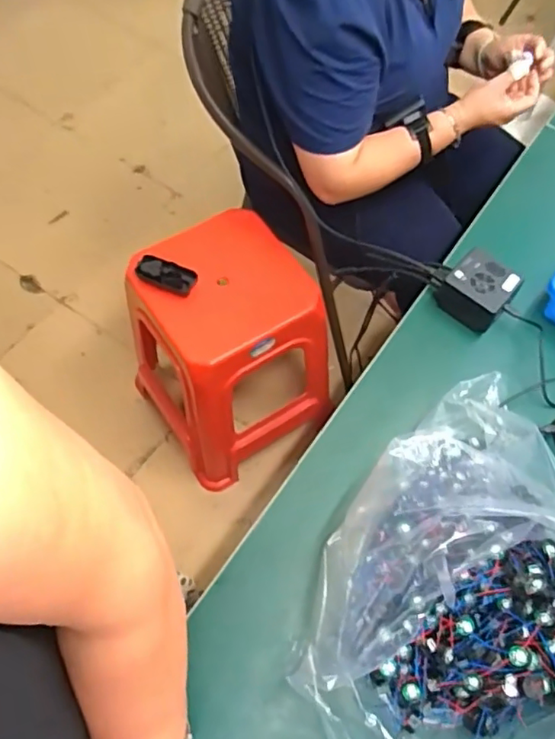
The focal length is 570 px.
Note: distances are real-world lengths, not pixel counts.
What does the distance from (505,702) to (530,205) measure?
0.82m

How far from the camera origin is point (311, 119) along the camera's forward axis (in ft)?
3.01

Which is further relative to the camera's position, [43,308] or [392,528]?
[43,308]

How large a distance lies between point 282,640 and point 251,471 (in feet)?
2.71

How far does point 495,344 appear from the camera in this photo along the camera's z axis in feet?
2.38

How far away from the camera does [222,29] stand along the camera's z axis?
121.1 cm

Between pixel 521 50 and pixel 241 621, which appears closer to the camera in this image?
pixel 241 621

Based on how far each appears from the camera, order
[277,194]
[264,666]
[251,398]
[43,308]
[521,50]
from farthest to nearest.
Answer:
[43,308], [251,398], [277,194], [521,50], [264,666]

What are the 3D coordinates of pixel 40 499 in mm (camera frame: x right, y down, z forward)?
(-85, 49, 203)

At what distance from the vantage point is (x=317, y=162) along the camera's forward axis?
952mm

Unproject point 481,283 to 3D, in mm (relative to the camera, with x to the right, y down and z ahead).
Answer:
(251, -96, 708)

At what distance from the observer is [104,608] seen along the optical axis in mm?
262

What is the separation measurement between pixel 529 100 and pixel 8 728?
105.3 centimetres

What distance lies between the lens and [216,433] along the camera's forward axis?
49.33 inches

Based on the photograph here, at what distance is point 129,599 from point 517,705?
16.09 inches

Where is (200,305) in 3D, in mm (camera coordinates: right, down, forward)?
(-138, -101, 1072)

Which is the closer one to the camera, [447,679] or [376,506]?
[447,679]

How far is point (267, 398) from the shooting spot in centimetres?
149.8

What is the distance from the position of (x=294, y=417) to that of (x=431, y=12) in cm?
76.3

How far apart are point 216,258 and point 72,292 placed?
0.71 m

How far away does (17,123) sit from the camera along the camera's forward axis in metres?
2.12

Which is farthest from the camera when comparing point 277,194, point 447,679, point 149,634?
point 277,194

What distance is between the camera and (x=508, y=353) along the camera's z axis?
28.06 inches
